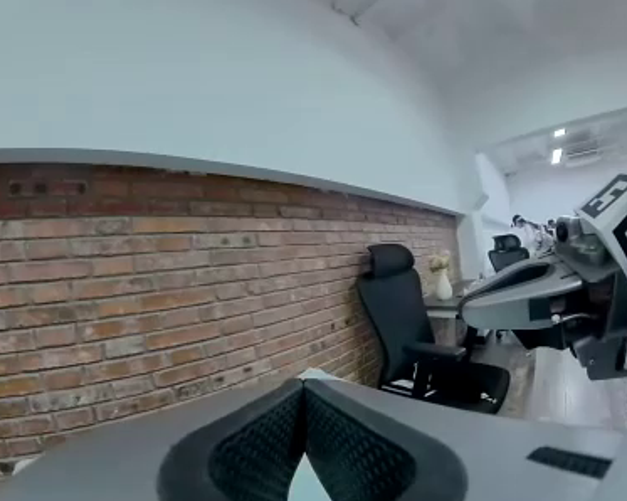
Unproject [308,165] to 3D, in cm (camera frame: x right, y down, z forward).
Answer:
(-1.9, -34.0, 98.3)

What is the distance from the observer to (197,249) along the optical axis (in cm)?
78.2

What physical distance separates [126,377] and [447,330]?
2.455m

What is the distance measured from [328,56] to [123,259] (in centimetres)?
138.1

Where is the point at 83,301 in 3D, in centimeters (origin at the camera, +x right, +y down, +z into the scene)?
(-62.5, 13.8, 53.3)

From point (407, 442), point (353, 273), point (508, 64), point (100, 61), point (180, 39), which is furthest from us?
point (508, 64)

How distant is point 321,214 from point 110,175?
0.869 m

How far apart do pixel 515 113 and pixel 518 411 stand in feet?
9.025

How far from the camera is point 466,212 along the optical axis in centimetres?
250.1

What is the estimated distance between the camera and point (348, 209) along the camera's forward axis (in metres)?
1.337

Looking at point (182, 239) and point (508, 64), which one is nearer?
point (182, 239)

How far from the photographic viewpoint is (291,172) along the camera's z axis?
91.9 centimetres

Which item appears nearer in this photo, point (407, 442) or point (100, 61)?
point (407, 442)

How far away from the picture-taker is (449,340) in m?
2.205

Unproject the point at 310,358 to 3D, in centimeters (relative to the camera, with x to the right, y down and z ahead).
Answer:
(-1.3, 46.9, 103.8)

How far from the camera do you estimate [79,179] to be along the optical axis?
0.552m

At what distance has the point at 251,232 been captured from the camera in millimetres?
927

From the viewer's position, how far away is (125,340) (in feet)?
1.948

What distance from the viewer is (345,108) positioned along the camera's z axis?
121.6 centimetres

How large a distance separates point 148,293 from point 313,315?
663mm

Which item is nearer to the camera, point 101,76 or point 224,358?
point 101,76

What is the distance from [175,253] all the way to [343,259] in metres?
0.788

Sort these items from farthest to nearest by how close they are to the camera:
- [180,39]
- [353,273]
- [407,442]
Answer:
[353,273]
[180,39]
[407,442]
